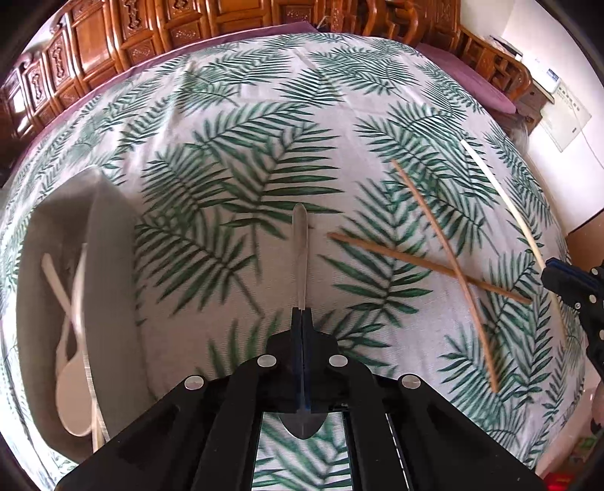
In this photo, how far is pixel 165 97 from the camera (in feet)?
0.711

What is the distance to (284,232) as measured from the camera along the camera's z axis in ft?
0.498

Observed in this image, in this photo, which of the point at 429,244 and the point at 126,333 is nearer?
the point at 126,333

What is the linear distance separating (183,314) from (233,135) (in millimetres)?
157

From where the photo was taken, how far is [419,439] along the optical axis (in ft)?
0.141

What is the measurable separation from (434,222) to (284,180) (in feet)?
0.393

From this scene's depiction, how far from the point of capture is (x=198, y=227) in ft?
0.496

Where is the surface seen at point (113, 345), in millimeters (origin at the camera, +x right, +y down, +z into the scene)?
(-107, 50, 93)

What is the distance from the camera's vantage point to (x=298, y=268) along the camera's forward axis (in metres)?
0.143

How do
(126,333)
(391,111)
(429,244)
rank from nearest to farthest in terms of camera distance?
1. (126,333)
2. (429,244)
3. (391,111)

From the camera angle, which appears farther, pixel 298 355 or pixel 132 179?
pixel 132 179

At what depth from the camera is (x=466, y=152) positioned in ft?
0.637

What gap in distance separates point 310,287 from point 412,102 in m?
0.263

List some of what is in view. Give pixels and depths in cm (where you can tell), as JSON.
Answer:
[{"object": "grey utensil tray", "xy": [113, 286], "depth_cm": 10.8}, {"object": "white spoon", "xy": [74, 393]}, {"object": "metal spoon", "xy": [299, 249], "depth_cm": 14.7}]

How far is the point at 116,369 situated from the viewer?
8.7cm

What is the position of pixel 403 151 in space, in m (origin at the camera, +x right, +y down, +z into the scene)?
(0.094, -0.098, 0.185)

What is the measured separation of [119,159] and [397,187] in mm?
280

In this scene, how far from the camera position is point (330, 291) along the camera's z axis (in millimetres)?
139
